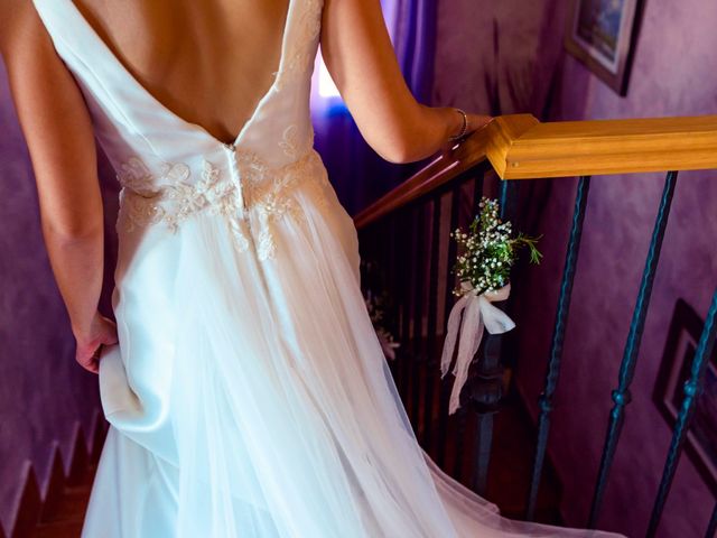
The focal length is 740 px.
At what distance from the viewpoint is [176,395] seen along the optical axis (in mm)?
1427

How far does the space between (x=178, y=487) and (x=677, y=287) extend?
1.95 meters

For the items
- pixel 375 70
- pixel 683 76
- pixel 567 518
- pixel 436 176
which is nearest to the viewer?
pixel 375 70

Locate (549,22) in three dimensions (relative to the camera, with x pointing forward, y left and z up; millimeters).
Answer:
(3674, -949, 1221)

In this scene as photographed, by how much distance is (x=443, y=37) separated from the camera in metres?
3.68

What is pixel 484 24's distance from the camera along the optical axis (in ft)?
12.0

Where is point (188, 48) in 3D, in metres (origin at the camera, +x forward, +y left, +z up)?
(1.25, 0.29, 0.37)

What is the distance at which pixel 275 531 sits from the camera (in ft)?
4.70

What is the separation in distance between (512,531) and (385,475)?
422 mm

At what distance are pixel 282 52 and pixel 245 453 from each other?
741mm

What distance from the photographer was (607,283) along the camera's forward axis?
10.6 feet

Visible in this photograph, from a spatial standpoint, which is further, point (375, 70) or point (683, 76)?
point (683, 76)

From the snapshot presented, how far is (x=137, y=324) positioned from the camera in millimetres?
1503

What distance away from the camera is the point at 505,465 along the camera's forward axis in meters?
3.89

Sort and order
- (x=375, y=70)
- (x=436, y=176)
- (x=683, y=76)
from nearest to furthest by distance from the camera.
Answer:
(x=375, y=70) < (x=436, y=176) < (x=683, y=76)

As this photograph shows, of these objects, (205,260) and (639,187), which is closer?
(205,260)

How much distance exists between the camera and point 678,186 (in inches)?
103

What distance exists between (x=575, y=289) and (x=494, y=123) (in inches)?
95.1

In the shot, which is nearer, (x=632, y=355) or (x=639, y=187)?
(x=632, y=355)

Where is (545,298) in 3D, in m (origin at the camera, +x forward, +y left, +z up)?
(4.08, -1.03, -0.16)

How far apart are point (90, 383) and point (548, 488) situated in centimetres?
242

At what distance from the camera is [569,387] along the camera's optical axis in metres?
3.75

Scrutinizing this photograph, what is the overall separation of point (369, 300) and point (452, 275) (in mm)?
1903
